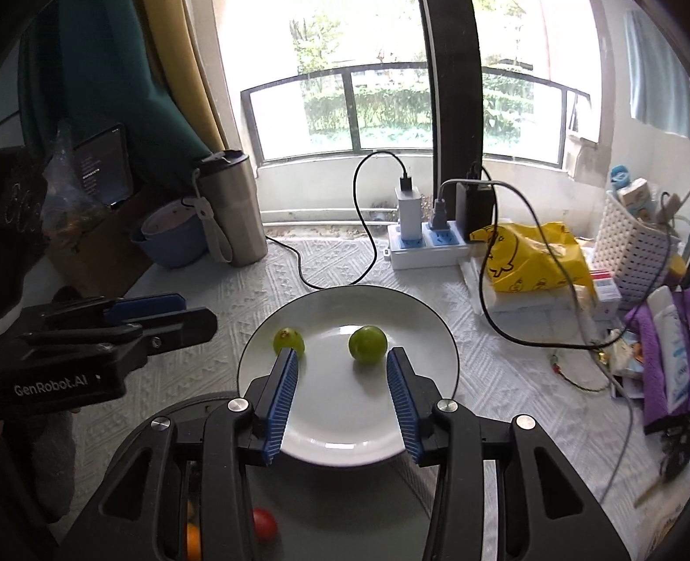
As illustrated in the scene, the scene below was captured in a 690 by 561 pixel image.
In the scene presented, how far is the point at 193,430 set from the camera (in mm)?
66

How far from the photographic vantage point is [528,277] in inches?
8.66

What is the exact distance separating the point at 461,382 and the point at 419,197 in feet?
0.683

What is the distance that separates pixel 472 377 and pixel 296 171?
6.225ft

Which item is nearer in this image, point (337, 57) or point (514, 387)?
point (514, 387)

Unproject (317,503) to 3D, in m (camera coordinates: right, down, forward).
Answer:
(-0.019, 0.155, 0.139)

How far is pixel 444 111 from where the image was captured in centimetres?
30.7

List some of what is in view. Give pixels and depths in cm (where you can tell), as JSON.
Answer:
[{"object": "white basket", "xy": [631, 255]}, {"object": "yellow bag", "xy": [534, 255], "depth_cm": 21.3}, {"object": "white plate", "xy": [416, 312], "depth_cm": 24.1}]

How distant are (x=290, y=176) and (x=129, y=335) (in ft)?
6.446

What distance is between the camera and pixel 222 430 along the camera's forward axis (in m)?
0.063

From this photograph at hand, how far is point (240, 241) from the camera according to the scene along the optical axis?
14.13 inches

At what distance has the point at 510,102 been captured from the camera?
48.30 inches

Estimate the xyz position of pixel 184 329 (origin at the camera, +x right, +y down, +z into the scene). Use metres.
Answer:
(-0.081, 0.024, 0.117)

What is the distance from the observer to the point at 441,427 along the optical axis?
0.071m

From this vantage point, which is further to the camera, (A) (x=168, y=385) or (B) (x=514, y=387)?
(A) (x=168, y=385)

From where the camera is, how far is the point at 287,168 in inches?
71.68

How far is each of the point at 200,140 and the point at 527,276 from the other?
1.475 feet

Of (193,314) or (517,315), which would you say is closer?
(193,314)
